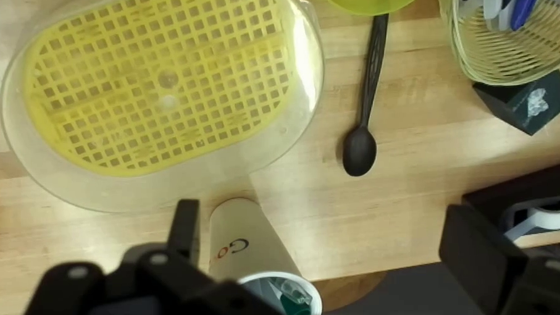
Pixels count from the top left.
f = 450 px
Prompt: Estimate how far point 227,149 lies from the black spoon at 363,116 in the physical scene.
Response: 13.3 cm.

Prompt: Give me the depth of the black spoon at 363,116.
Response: 43.9 cm.

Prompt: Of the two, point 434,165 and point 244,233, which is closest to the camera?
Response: Point 244,233.

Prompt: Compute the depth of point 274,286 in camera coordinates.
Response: 37.2 cm.

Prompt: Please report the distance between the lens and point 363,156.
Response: 44.8 cm.

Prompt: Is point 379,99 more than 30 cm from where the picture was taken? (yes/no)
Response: Yes.

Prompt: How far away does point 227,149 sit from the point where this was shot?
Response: 41.3 cm.

